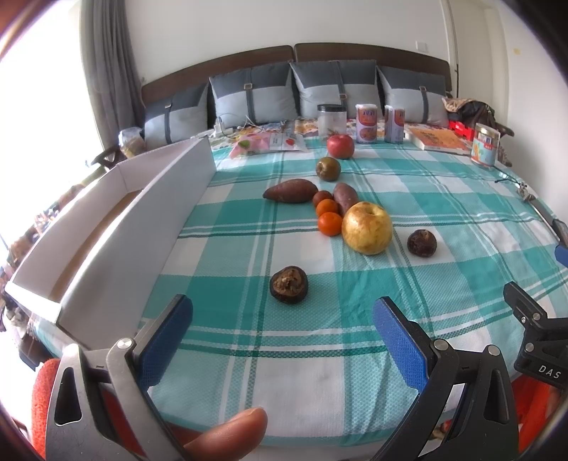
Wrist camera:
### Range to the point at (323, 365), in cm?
around 15.9 cm

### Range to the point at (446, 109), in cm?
around 99.3 cm

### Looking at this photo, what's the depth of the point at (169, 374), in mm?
around 159 mm

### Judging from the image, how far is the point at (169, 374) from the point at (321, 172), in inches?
around 15.2 in

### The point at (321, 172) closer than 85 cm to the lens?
yes

